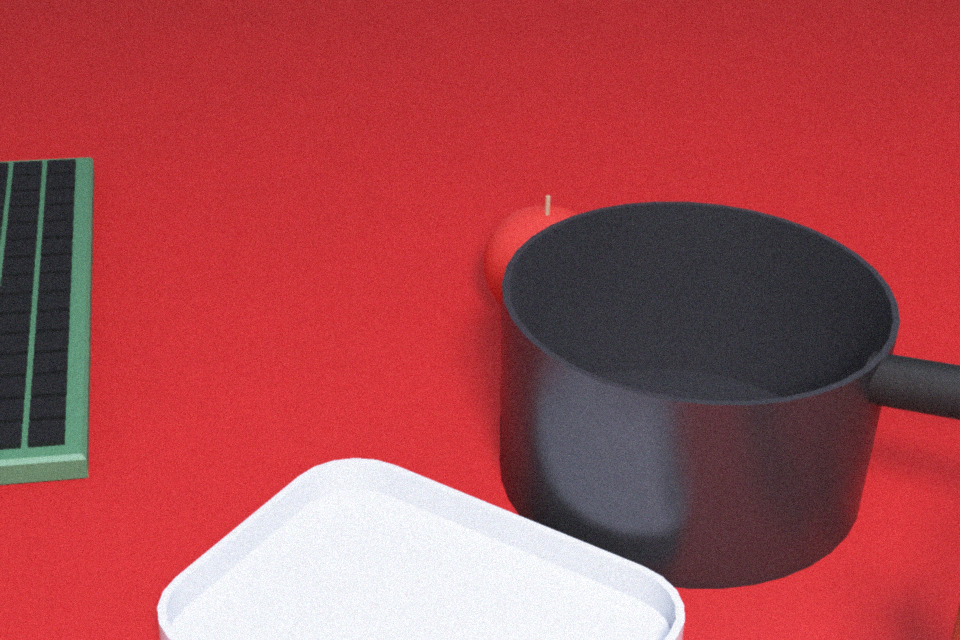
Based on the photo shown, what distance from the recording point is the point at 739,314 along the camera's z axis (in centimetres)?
83.5

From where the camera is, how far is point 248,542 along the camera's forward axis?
72.5cm

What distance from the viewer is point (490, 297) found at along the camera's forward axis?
920 mm

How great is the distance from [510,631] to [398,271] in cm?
29.6

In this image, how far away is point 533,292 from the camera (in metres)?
0.793

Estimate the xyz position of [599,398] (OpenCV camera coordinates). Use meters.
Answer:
(0.047, 0.031, 0.686)

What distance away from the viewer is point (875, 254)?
973 millimetres

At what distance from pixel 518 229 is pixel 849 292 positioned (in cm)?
17.6

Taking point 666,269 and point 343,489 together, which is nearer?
point 343,489

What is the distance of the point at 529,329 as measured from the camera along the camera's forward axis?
0.799 meters

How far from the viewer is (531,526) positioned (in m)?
0.727

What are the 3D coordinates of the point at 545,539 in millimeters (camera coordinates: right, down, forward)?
(27, 92, 726)

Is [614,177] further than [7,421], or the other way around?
[614,177]

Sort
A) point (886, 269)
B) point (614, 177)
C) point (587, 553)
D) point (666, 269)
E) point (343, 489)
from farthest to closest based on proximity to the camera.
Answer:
point (614, 177) > point (886, 269) > point (666, 269) > point (343, 489) > point (587, 553)

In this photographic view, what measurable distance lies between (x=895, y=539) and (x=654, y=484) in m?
0.129

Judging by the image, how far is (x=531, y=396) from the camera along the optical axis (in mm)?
719

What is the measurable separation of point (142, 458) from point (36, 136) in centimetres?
35.1

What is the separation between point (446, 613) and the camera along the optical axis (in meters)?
0.701

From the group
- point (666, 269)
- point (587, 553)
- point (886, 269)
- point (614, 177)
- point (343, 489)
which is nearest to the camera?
point (587, 553)

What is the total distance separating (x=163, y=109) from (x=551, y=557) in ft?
1.648

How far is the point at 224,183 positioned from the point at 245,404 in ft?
0.762

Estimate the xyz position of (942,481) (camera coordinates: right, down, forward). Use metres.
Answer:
(0.212, 0.074, 0.793)
